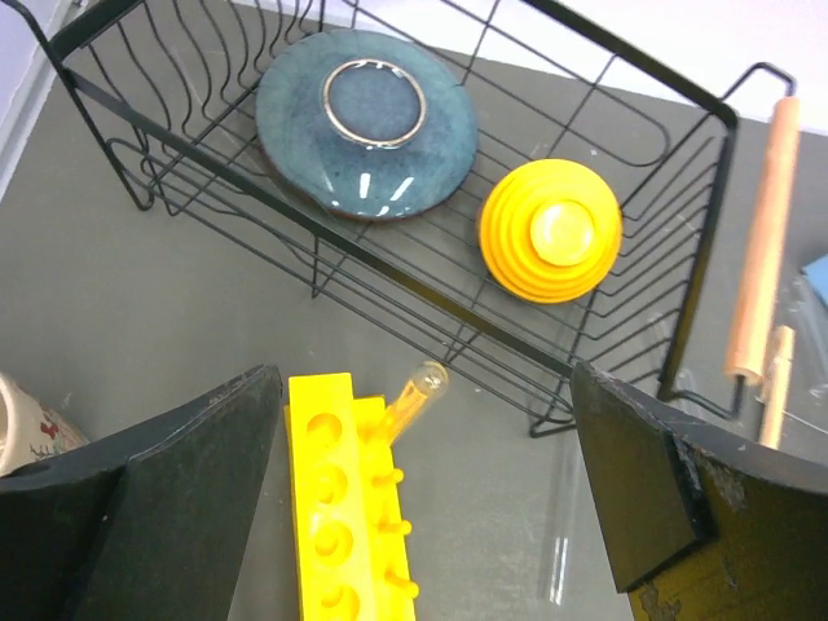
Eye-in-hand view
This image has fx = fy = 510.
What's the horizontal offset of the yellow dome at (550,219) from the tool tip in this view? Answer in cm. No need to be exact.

The left/right gap between the gripper fingers and the yellow dome at (550,219) measures 10 cm right.

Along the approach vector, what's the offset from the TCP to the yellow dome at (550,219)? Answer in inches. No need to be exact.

The forward offset of the yellow dome at (550,219) from the gripper's fingertips along the gripper's pointing direction is 9 in.

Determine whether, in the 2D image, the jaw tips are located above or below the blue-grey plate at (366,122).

In the 2D image, the jaw tips are below the blue-grey plate at (366,122).

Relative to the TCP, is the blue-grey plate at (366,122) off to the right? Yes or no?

no

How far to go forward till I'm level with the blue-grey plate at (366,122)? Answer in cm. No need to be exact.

Only counting the approach direction, the blue-grey plate at (366,122) is forward of the fingertip plane by 33 cm.

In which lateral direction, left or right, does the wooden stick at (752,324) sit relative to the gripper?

To grasp the wooden stick at (752,324), the jaws have to slide right.

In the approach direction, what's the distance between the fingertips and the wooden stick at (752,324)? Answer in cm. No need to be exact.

The remaining forward travel before the fingers are even with the wooden stick at (752,324) is 9 cm.

